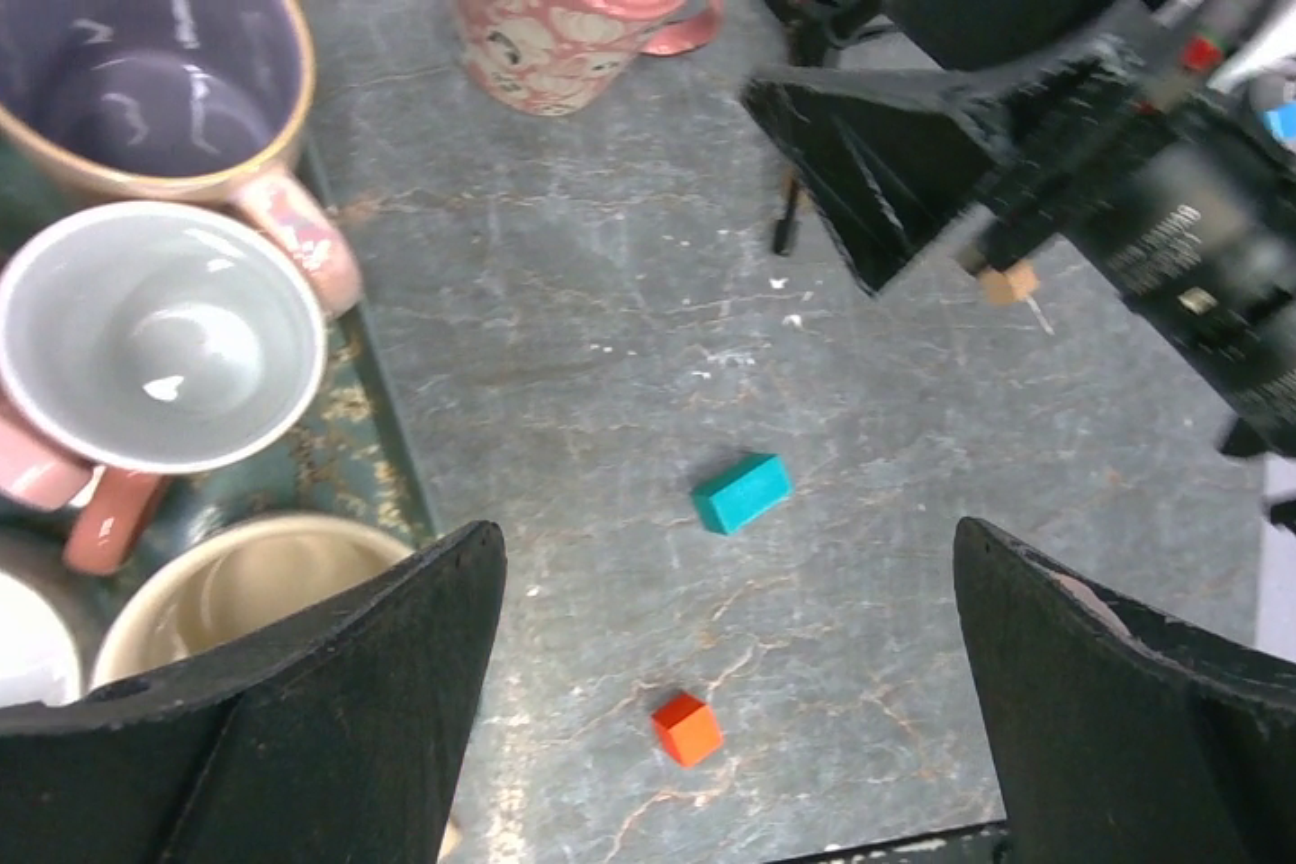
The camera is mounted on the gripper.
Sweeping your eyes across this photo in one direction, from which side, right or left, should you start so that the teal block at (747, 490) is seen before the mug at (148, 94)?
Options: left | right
right
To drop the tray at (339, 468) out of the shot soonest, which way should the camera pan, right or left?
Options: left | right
right
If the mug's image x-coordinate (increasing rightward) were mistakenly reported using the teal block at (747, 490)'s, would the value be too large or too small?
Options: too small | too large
too large
